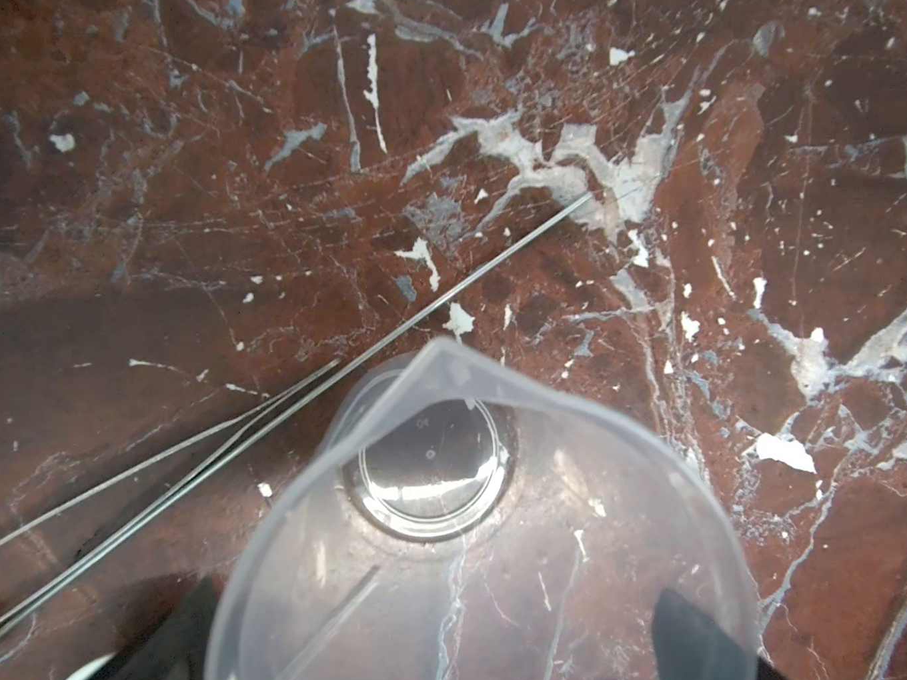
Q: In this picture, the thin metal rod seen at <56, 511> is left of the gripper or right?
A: Left.
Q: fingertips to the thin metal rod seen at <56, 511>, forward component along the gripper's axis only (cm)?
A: 4.3 cm.
